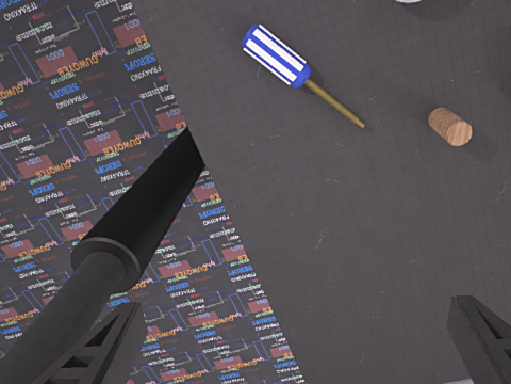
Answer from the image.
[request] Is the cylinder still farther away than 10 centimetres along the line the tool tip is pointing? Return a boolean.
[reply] true
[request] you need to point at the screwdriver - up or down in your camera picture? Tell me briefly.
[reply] Should be up.
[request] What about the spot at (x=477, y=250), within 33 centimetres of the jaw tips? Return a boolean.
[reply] false
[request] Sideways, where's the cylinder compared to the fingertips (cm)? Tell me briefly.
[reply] 15.0 centimetres right.
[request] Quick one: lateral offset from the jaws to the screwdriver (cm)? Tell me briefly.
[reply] 0.1 centimetres left, approximately.
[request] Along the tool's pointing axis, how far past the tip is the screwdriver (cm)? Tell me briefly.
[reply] 30.0 centimetres along the approach axis.
